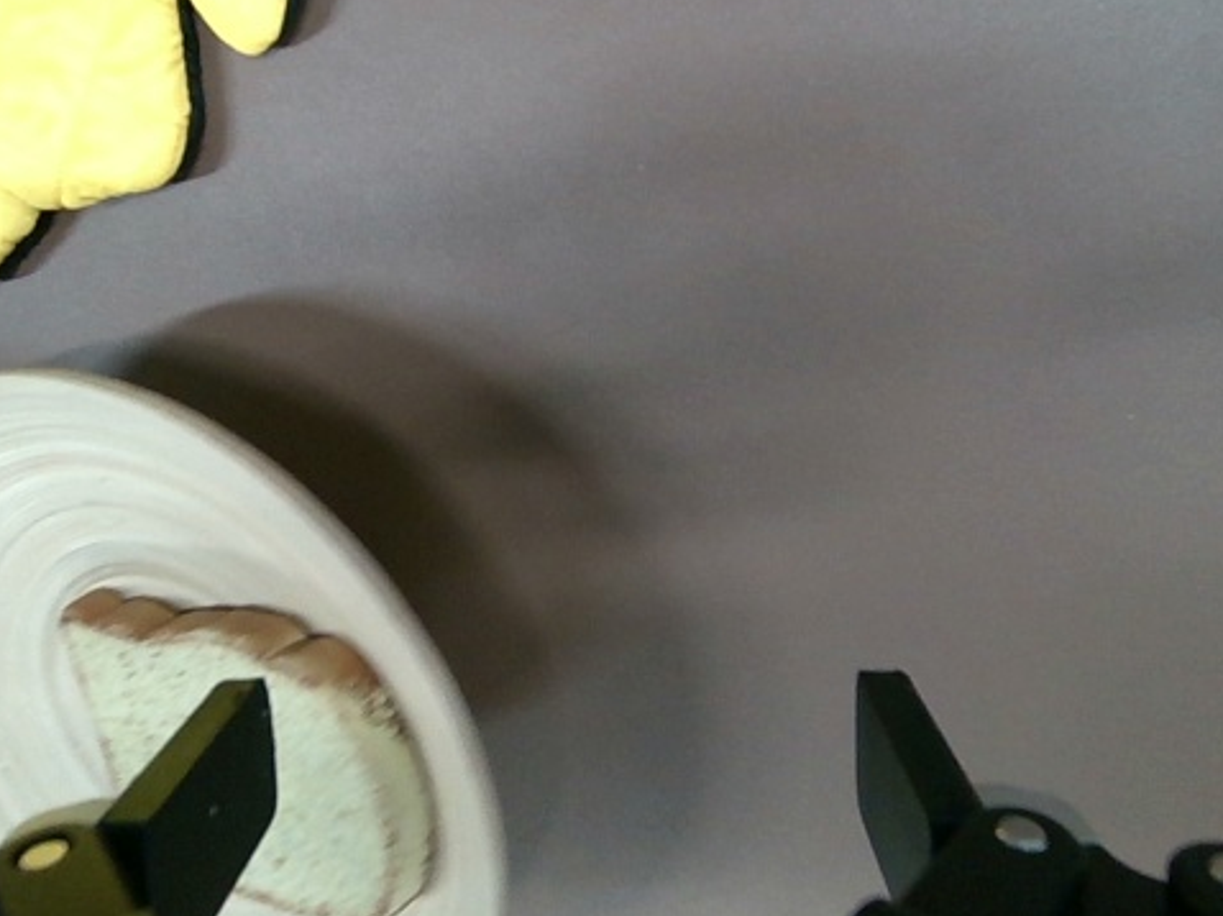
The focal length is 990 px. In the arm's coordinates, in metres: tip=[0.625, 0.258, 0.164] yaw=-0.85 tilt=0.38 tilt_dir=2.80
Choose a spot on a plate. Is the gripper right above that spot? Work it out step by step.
Plate: at (6, 495)
Going straight down, the gripper lands at: (764, 372)
Error right in the image ≈ -0.264 m
Error up in the image ≈ -0.053 m
Image right, in the arm's axes = (cos(yaw), sin(yaw)) = (cos(-0.85), sin(-0.85)) = (0.660, -0.751)
Image up, in the arm's axes = (-sin(yaw), cos(yaw)) = (0.751, 0.660)
Move = error right × image right + error up × image up = -0.264 × (0.660, -0.751) + (-0.053) × (0.751, 0.660) = (-0.214, 0.163) m
Goal = tip + move = (0.625, 0.258) + (-0.214, 0.163) = (0.411, 0.421) m
Length of the move = √((-0.214)² + 0.163²) = 0.269 m
Lined up (within 0.02 m)? 0.269 ≥ 0.02, so no
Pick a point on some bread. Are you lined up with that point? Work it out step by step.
Bread: at (349, 845)
Going straight down, the gripper lands at: (764, 372)
Error right in the image ≈ -0.112 m
Error up in the image ≈ -0.143 m
Image right, in the arm's axes = (cos(yaw), sin(yaw)) = (cos(-0.85), sin(-0.85)) = (0.660, -0.751)
Image up, in the arm's axes = (-sin(yaw), cos(yaw)) = (0.751, 0.660)
Move = error right × image right + error up × image up = -0.112 × (0.660, -0.751) + (-0.143) × (0.751, 0.660) = (-0.181, -0.010) m
Goal = tip + move = (0.625, 0.258) + (-0.181, -0.010) = (0.444, 0.248) m
Length of the move = √((-0.181)² + (-0.010)²) = 0.181 m
Lined up (within 0.02 m)? 0.181 ≥ 0.02, so no
